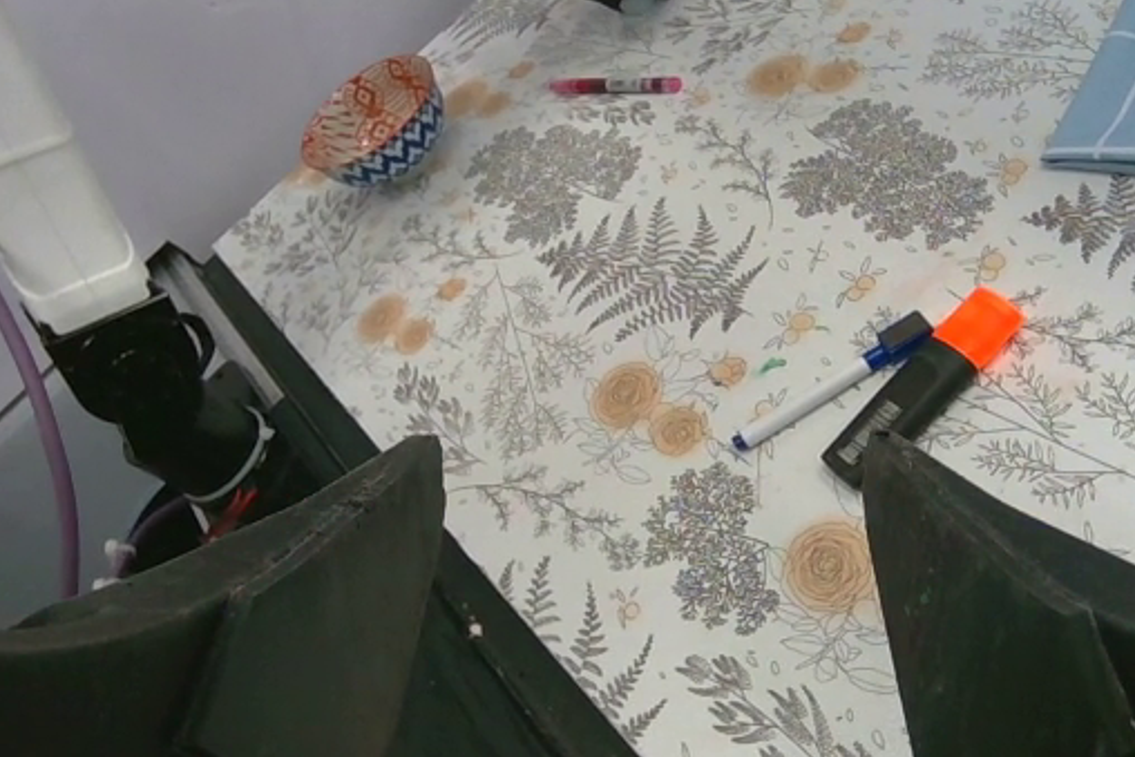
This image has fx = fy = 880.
<question>Grasp planning: width of the bright orange cap?</question>
<answer>2.5 cm</answer>
<question>Is the marker @ 908,333 nearer the camera than the red pen, or is it the reverse?</question>
<answer>the marker</answer>
<question>Which is the more faraway one, the red-patterned bowl or the bright orange cap?</question>
<answer>the red-patterned bowl</answer>
